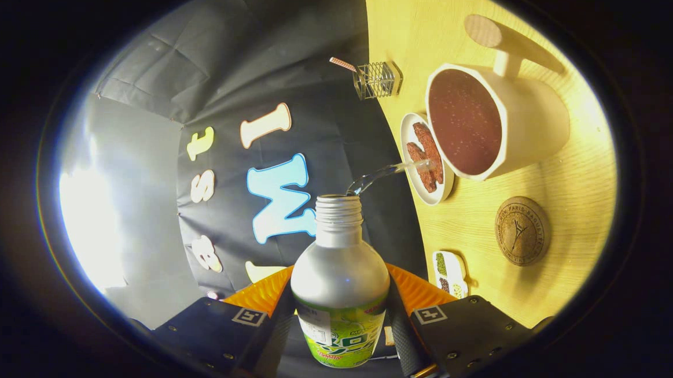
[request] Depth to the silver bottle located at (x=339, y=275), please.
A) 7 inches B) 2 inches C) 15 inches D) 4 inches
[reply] D
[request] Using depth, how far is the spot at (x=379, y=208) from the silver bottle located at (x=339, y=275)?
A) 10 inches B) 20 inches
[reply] B
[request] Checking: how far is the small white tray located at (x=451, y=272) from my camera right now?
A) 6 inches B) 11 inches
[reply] B
